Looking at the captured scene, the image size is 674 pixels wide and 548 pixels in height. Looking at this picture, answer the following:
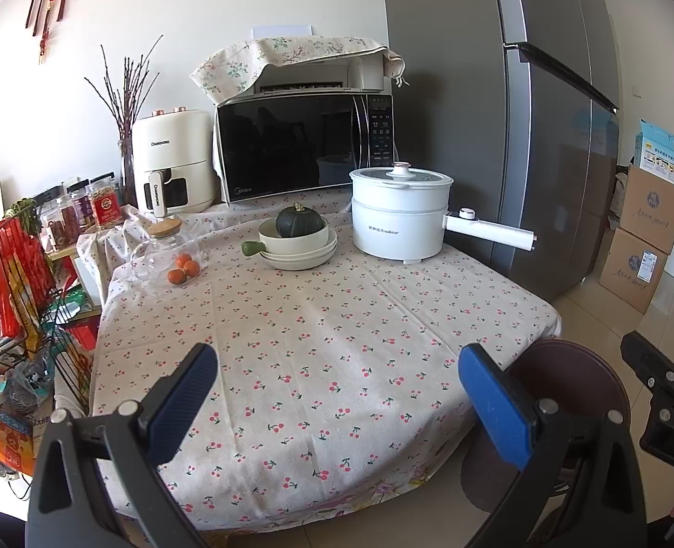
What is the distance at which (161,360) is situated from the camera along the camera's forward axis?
35.1cm

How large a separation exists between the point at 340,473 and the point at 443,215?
1.628ft

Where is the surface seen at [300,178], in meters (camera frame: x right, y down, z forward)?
(-0.087, -0.227, 0.655)

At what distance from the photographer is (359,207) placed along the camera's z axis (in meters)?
0.578

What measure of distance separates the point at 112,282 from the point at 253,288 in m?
0.377

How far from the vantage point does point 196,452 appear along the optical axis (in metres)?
0.235

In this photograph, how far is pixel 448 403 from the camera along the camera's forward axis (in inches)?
11.05

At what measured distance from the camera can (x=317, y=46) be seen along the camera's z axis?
48.7cm

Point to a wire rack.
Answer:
(19, 298)

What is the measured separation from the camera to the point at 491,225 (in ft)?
1.656

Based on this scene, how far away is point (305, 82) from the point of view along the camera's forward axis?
0.592 m

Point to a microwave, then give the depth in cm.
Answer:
(303, 145), 62.4 cm

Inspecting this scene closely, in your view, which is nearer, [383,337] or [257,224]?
[383,337]

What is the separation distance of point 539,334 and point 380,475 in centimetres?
31.2

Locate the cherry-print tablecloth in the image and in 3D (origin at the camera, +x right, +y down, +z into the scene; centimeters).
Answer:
(303, 326), at (-5.1, 8.0, 42.6)

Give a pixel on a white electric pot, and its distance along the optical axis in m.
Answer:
(401,215), 0.525 m

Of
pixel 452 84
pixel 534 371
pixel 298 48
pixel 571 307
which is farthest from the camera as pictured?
pixel 571 307

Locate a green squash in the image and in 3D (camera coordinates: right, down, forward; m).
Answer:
(299,222), at (-0.074, -0.100, 0.551)

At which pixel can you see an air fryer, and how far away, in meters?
(172, 168), 0.589 meters

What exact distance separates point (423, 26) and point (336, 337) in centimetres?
99.4

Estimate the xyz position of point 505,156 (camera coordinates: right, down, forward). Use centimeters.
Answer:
(41.0, -28.2, 56.5)

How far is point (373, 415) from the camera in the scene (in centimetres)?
27.9

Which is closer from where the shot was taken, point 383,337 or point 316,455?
point 316,455
